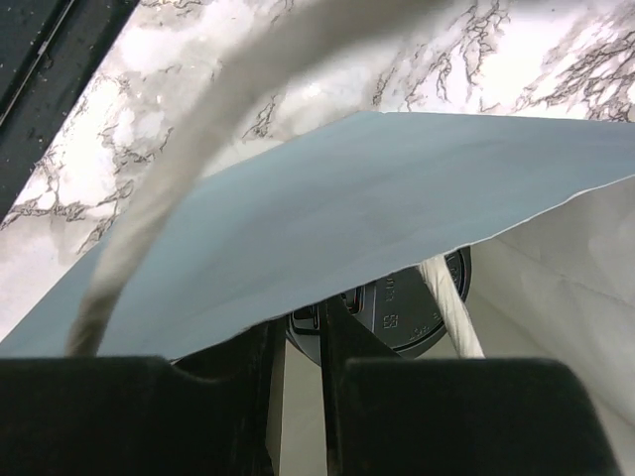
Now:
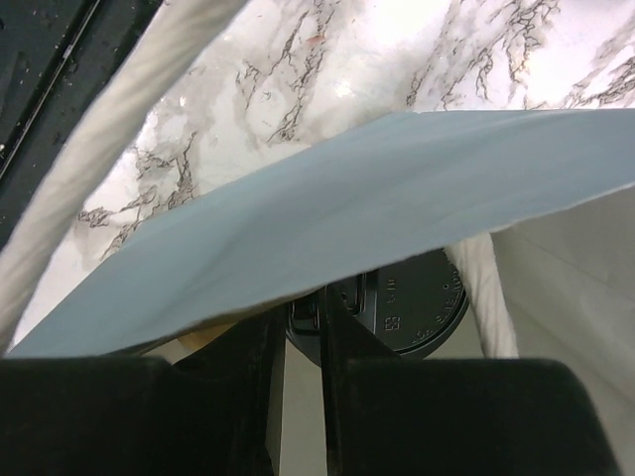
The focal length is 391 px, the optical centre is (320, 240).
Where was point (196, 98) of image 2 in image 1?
[173, 96]
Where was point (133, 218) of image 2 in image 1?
[110, 212]
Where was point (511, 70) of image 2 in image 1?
[468, 74]
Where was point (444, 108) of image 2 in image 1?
[407, 108]
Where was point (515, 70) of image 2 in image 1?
[471, 74]
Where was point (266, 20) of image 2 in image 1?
[240, 22]
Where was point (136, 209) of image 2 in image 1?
[113, 203]
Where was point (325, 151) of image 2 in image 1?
[297, 147]
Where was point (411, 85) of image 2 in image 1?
[377, 86]
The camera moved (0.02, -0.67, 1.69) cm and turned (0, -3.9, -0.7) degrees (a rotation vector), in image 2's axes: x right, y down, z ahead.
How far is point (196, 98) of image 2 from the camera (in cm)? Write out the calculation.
Same point in image 1: (173, 96)
Lens distortion: small
Without the rotation = (173, 96) rotated by (0, 3.9, 0.7) degrees = (204, 98)
Shift in x = 204 - 196 = 8 px, too small to triangulate
Depth by eye ≈ 27.3 cm
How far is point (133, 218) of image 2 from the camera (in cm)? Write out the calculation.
Same point in image 1: (110, 212)
Lens distortion: small
Without the rotation = (110, 212) rotated by (0, 3.9, 0.7) degrees = (143, 211)
Shift in x = 143 - 133 = 10 px
Pixels from centre = 143 - 320 = -177 px
Depth = (focal length · move right - pixels from centre · move ahead) / shift = (391 · 0.02 - (-177) · 1.69) / 10 = (7.82 - (-299.13)) / 10 = 306.95 / 10 = 30.7 cm
